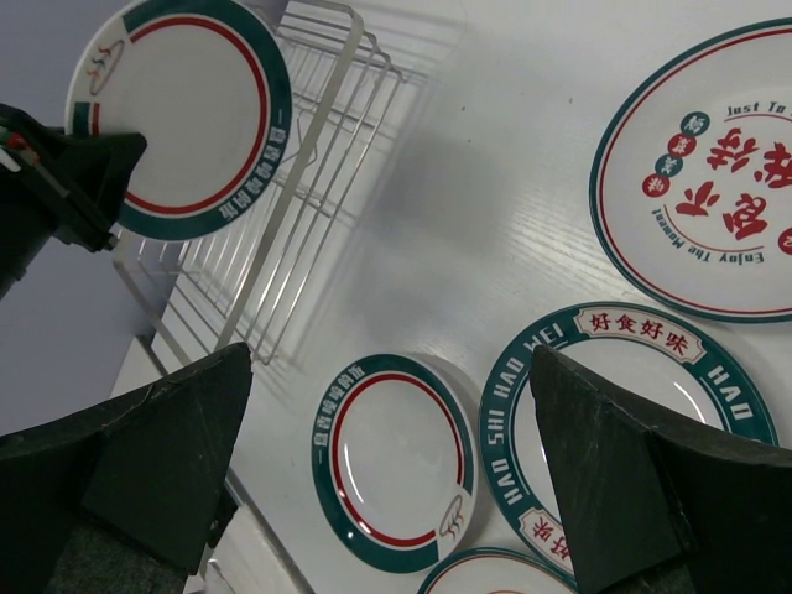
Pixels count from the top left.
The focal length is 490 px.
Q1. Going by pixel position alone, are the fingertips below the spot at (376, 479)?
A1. No.

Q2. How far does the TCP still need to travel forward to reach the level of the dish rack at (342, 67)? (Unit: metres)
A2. 0.361 m.

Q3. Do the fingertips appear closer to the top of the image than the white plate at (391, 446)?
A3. Yes.

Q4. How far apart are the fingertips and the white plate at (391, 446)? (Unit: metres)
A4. 0.355 m.

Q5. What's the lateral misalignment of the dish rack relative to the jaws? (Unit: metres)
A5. 0.056 m left.

